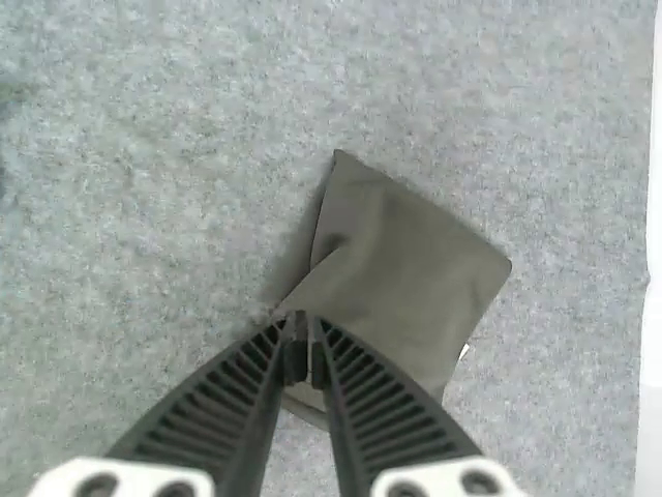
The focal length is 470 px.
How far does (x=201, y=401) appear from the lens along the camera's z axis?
0.10 metres

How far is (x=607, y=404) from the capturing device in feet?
1.39

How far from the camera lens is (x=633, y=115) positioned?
458 millimetres

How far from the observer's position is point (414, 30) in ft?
1.22

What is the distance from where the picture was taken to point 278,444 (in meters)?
0.32

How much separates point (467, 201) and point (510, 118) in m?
0.09

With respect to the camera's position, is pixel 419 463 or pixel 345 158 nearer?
pixel 419 463

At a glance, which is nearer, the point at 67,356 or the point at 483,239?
the point at 67,356

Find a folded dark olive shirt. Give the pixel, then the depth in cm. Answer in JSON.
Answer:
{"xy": [403, 269], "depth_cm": 33.6}

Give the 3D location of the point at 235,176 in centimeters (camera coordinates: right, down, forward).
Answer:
(-7.2, -4.9, 31.6)

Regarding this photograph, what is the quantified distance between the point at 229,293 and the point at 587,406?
330 millimetres

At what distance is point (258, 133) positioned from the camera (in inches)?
12.75

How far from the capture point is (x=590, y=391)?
418 mm

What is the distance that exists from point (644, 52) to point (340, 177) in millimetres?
366

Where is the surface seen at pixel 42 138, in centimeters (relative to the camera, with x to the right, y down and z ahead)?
(-17.7, -6.6, 27.7)

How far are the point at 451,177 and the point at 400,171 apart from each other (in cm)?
4.6

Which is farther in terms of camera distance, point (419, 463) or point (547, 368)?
point (547, 368)

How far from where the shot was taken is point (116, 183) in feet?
0.95
